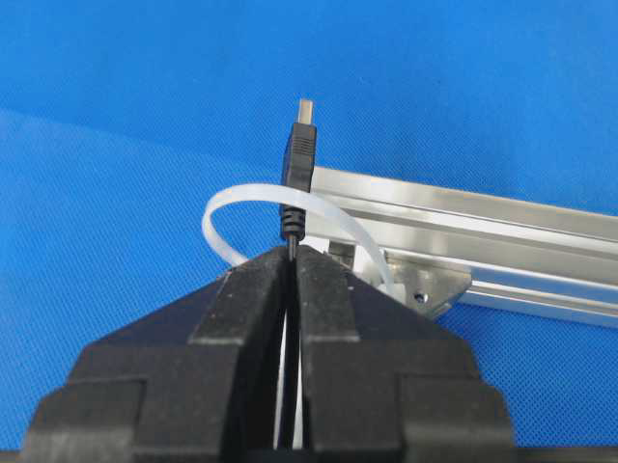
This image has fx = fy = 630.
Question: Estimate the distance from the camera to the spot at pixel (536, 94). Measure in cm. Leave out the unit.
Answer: 28.0

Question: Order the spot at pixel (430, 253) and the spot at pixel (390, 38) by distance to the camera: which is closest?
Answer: spot at pixel (430, 253)

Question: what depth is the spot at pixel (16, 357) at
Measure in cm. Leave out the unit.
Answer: 20.2

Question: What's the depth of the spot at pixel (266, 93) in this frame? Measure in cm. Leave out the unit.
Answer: 26.8

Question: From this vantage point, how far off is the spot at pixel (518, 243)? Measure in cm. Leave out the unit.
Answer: 20.4

